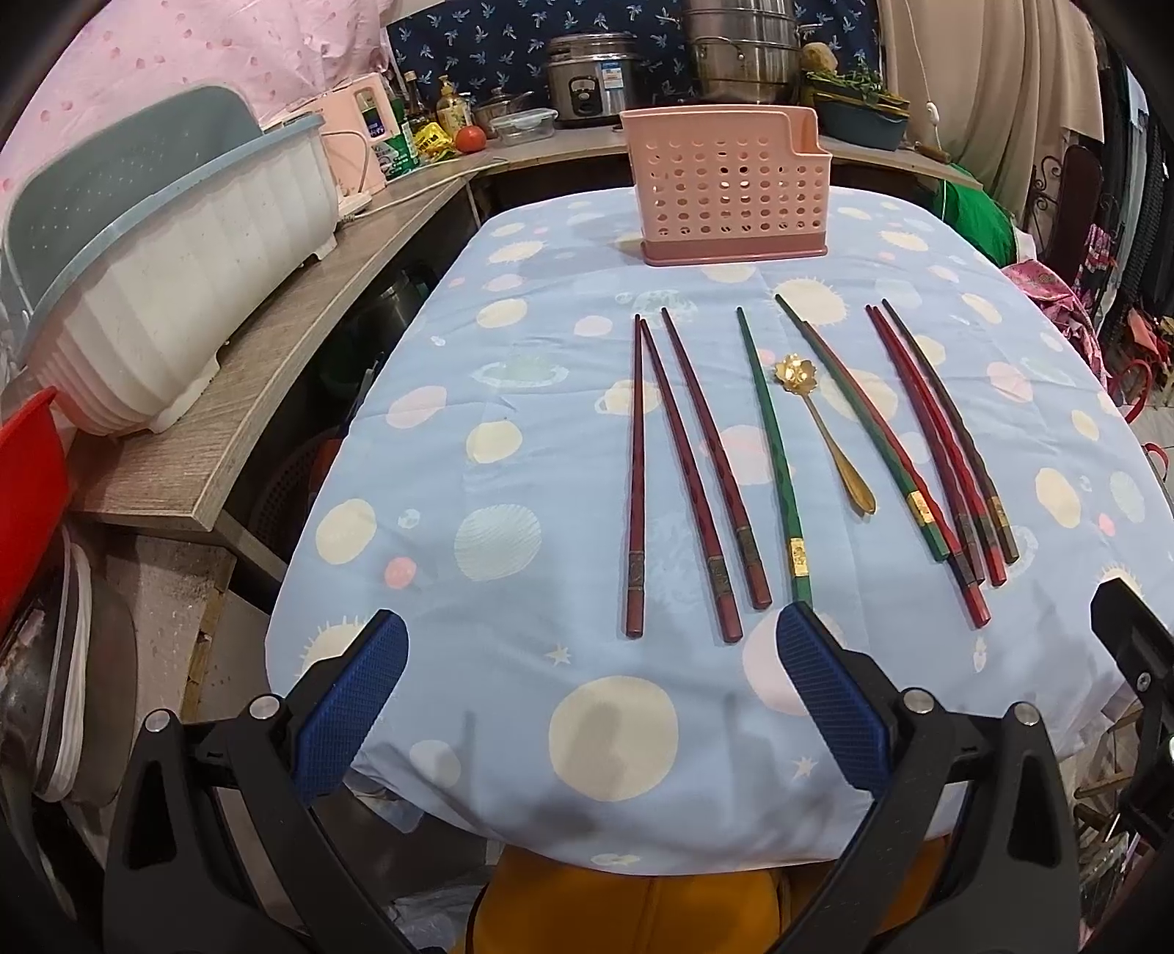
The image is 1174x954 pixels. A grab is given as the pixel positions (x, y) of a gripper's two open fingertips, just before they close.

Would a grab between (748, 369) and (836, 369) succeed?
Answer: Yes

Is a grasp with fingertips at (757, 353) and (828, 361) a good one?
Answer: No

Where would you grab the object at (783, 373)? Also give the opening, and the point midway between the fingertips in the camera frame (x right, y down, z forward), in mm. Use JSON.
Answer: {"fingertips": [[766, 367], [823, 380]], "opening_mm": 39, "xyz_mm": [131, -65, 261]}

